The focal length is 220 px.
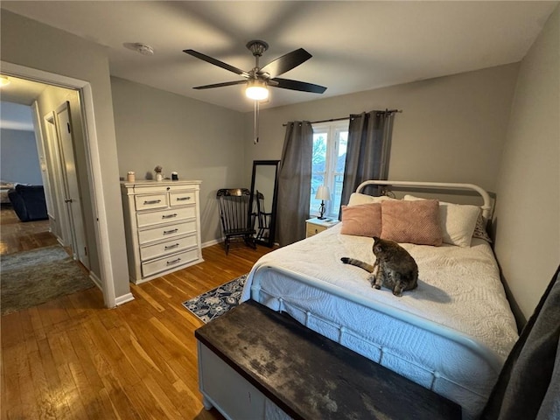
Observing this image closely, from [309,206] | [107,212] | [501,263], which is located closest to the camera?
[501,263]

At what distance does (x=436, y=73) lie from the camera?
2250mm

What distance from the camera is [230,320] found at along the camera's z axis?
1.33 meters

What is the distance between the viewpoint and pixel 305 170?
134 inches

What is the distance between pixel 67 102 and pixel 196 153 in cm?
149

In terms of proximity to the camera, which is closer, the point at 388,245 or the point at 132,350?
the point at 388,245

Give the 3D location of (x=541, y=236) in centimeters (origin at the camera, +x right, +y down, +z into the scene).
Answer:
(130, 13, 111)

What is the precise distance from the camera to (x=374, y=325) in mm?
1028

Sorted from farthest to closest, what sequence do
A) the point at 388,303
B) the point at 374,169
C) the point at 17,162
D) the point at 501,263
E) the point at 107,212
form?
the point at 17,162, the point at 374,169, the point at 107,212, the point at 501,263, the point at 388,303

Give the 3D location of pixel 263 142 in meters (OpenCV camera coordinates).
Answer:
(-0.28, -1.18, 3.89)

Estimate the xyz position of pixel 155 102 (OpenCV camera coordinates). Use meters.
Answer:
(-1.63, -1.40, 2.93)

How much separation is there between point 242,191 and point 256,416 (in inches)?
124

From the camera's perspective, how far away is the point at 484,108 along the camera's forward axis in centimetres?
216

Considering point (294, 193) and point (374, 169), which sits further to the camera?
point (294, 193)

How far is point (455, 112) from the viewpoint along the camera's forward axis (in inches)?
90.4

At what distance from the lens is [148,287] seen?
2518 millimetres

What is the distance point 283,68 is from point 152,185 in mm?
1905

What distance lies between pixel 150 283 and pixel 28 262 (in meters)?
1.93

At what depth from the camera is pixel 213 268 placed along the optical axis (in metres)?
3.03

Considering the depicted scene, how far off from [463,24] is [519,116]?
2.87 ft

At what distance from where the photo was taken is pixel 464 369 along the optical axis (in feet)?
2.74

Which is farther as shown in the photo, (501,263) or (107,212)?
(107,212)

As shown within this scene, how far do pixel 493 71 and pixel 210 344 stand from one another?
322 cm
